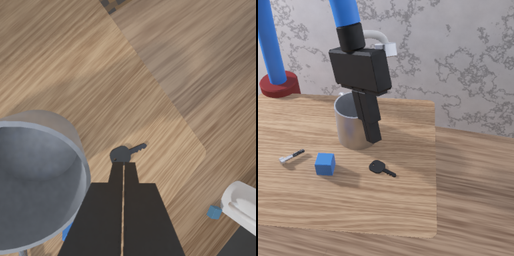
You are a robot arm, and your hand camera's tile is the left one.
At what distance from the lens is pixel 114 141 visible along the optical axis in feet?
0.624

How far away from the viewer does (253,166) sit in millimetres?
342

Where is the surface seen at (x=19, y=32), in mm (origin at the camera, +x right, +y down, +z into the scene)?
(-100, -87, 133)

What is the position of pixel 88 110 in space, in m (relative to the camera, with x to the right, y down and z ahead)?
(-0.047, -0.021, 0.170)

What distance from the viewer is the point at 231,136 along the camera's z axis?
0.938 feet

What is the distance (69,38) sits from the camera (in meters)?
0.149

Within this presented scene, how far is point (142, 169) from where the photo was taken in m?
0.216

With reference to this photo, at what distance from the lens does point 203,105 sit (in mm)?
240

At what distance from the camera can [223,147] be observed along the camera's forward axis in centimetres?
28.4

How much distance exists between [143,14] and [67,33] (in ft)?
0.307

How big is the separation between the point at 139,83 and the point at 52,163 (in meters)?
0.142

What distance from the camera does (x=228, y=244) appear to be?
458 millimetres

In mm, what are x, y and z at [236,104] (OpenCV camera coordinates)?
(207, -44, 274)

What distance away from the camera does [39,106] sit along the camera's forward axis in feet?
0.492
